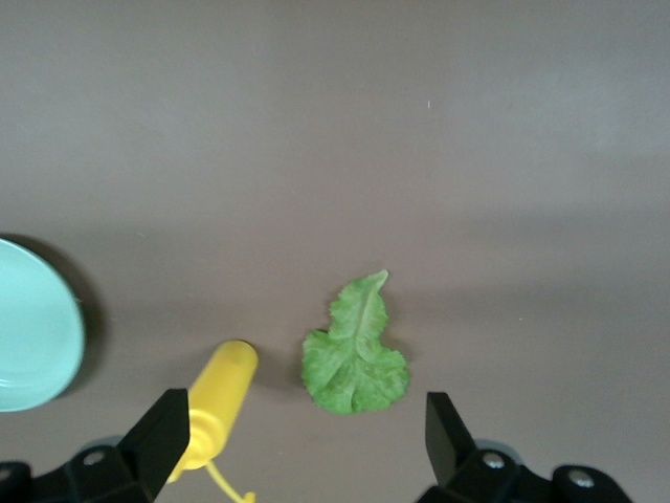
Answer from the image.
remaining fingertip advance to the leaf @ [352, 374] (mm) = 262
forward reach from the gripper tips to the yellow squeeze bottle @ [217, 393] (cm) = 17.1
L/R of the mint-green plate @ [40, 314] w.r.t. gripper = left
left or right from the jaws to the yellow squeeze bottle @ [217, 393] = left
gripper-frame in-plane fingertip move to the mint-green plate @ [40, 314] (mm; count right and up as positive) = -308, -38
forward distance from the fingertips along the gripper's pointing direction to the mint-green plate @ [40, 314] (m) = 0.270
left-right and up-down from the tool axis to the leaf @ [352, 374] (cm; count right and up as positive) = +2.9, -10.2
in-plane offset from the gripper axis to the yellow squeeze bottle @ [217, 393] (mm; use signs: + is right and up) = -90, -80
